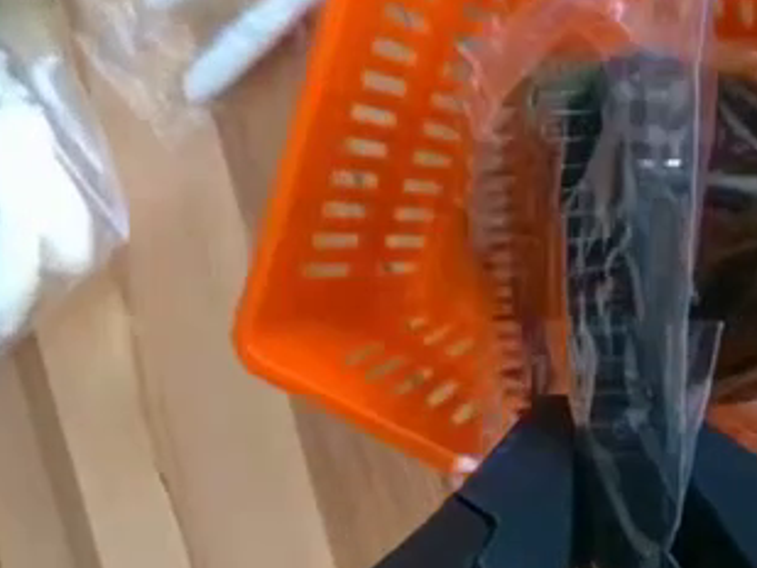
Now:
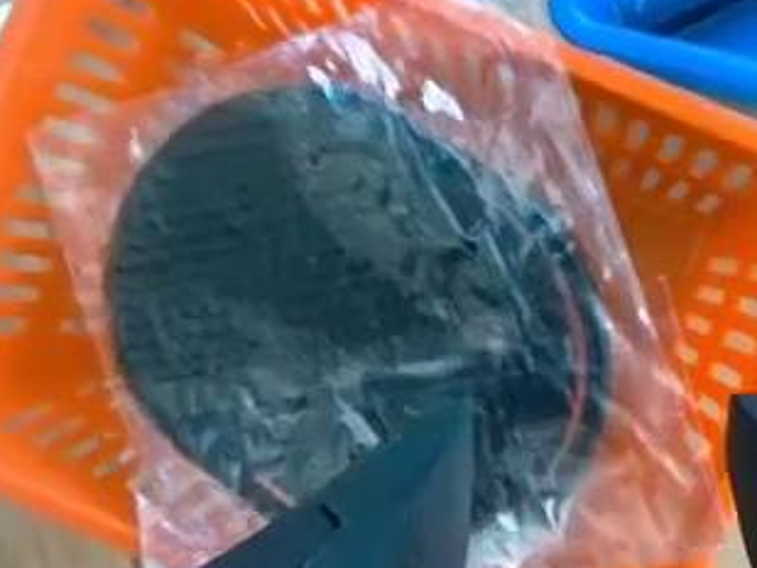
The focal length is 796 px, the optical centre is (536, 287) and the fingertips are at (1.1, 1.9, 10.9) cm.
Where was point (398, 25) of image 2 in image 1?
out of view
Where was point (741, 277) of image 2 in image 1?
out of view
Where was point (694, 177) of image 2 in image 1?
out of view
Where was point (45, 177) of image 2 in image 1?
[363, 128]
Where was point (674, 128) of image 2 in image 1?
out of view
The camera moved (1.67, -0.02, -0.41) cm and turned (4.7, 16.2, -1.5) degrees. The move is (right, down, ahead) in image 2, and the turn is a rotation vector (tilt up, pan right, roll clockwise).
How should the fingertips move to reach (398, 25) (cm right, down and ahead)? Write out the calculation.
Same point in image 1: out of view, so can't triangulate
Estimated depth: about 14.0 cm
Right of the camera = (x - centre x) * depth / focal length = (398 - 536) * 14.0 / 796 = -2.4 cm
Down from the camera = (y - centre y) * depth / focal length = (25 - 287) * 14.0 / 796 = -4.6 cm
From the fingertips = (right, down, depth) - fingertips = (-2.4, -4.6, 14.0) - (1.1, 1.9, 10.9) = (-3.5, -6.5, 3.1) cm
Between the fingers? no
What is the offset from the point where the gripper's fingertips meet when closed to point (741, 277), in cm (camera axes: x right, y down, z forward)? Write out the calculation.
Same point in image 1: out of view, so can't triangulate
Estimated depth: about 16.5 cm
Right of the camera = (x - centre x) * depth / focal length = (741 - 536) * 16.5 / 796 = 4.2 cm
Down from the camera = (y - centre y) * depth / focal length = (277 - 287) * 16.5 / 796 = -0.2 cm
From the fingertips = (right, down, depth) - fingertips = (4.2, -0.2, 16.5) - (1.1, 1.9, 10.9) = (3.1, -2.1, 5.6) cm
Between the fingers? no
